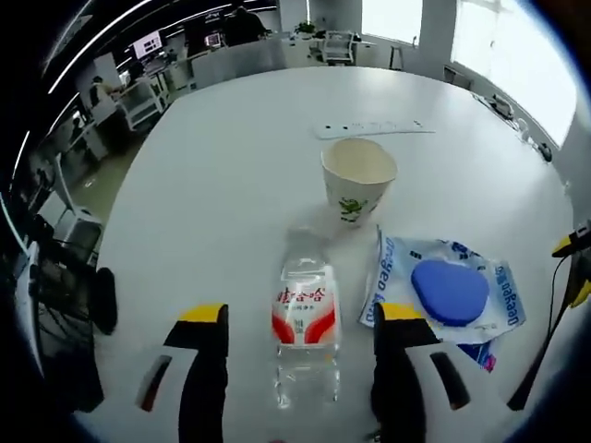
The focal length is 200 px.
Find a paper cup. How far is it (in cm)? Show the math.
Position in the image: (360, 170)
Edge pixels: (324, 150), (379, 200)
Span in pixels = √((379 - 324)² + (200 - 150)²) = 74 px
Actual span ≈ 6.9 cm
Distance = focal length · actual span / span in pixels = 200 · 6.9 / 74 = 18.6 cm
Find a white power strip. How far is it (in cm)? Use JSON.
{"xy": [327, 131], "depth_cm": 32.9}
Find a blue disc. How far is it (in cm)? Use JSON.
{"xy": [452, 291], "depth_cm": 14.5}
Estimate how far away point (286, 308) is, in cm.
12.3
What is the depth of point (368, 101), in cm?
41.7
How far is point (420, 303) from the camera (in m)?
0.147
